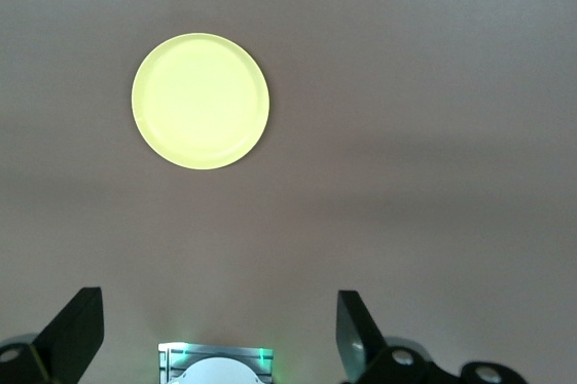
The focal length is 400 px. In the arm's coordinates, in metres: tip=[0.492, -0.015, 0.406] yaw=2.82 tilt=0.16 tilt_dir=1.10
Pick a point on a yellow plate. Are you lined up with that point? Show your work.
Yellow plate: pixel (199, 102)
Going straight down, the gripper lands at: (246, 119)
Offset right in the image ≈ -0.065 m
Offset up in the image ≈ 0.026 m
Image right, in the arm's axes = (cos(yaw), sin(yaw)) = (cos(2.82), sin(2.82)) = (-0.949, 0.316)
Image up, in the arm's axes = (-sin(yaw), cos(yaw)) = (-0.316, -0.949)
Move = offset right × image right + offset up × image up = -0.065 × (-0.949, 0.316) + 0.026 × (-0.316, -0.949) = (0.053, -0.045) m
Target = tip + move = (0.492, -0.015) + (0.053, -0.045) = (0.545, -0.060) m
Distance to move = √(0.053² + (-0.045)²) = 0.070 m
Lined up (within 0.02 m)? 0.070 ≥ 0.02, so no
